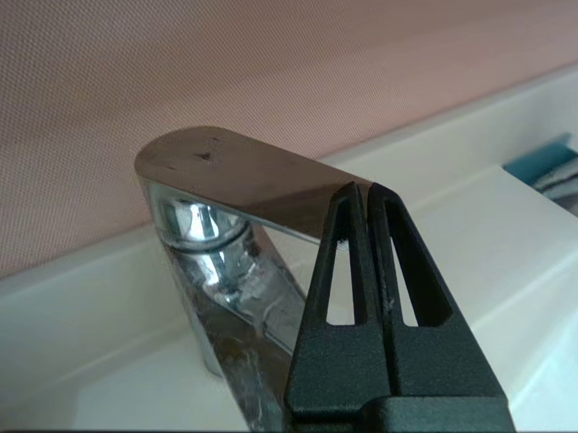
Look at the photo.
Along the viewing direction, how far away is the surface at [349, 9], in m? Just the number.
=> 0.248
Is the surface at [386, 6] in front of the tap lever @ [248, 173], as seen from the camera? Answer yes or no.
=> no
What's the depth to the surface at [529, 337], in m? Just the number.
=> 0.314
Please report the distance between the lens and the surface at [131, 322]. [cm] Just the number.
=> 28.8
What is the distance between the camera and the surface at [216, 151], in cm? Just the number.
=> 16.3
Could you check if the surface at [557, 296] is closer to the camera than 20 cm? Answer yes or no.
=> no
